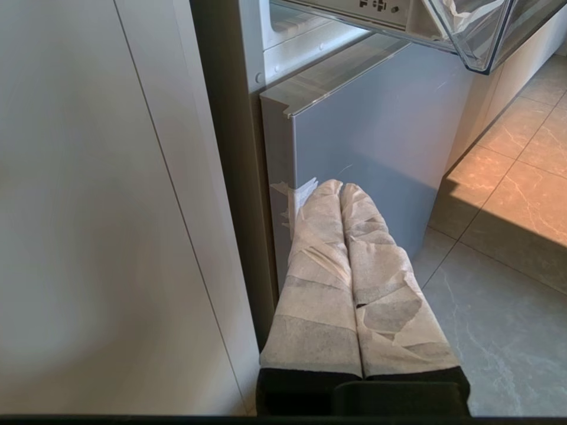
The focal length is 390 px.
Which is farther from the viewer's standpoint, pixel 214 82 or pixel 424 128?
pixel 424 128

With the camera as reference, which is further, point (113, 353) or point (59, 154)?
point (113, 353)

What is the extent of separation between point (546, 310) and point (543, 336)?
0.291 feet

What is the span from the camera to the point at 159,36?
0.335 metres

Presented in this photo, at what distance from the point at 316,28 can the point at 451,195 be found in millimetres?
1103

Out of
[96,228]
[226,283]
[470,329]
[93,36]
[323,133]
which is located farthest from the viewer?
[470,329]

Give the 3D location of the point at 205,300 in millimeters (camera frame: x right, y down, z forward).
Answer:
(-114, 126, 566)

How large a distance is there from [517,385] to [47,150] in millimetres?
1090

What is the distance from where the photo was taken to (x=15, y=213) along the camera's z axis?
31.1cm

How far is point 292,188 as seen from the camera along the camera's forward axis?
1.493 feet

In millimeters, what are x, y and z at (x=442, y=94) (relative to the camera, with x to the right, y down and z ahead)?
(289, -218, 704)

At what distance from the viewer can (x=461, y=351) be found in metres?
1.000

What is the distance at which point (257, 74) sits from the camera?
0.416m

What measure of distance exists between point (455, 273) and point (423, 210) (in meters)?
0.304

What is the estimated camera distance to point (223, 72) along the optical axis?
0.419 metres

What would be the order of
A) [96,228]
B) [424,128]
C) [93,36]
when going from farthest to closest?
[424,128]
[96,228]
[93,36]

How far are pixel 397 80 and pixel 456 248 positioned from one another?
853 millimetres

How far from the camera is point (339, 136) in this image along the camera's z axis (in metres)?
0.479

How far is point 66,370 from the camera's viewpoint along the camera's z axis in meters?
0.425

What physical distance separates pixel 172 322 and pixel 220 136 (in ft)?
0.840

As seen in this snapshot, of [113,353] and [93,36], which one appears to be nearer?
[93,36]

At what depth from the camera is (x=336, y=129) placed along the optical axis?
464 millimetres

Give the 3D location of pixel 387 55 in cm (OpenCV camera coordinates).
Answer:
(13.0, -19.9, 49.0)
